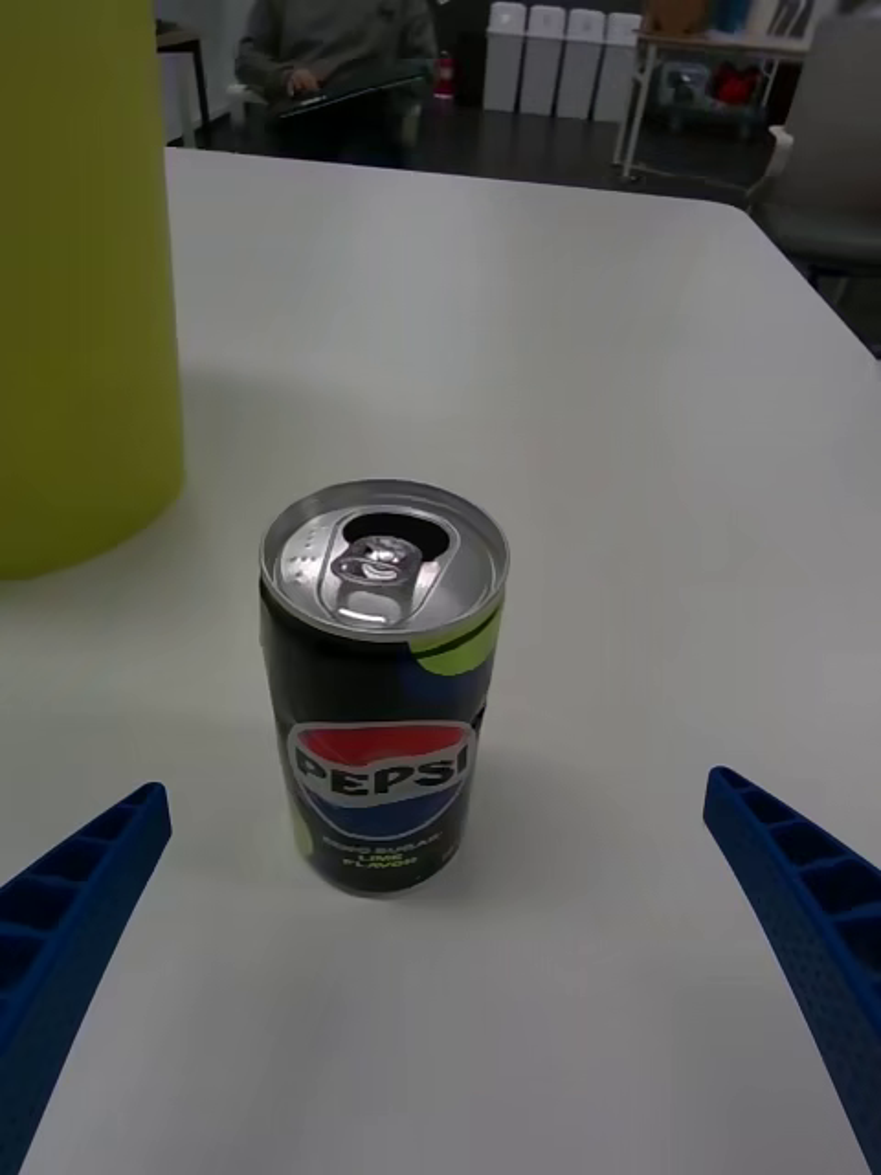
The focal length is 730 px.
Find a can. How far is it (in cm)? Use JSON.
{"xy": [377, 637], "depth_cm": 13.1}
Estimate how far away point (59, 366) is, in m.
0.247
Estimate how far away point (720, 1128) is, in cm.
16.0
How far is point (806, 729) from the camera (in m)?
0.249
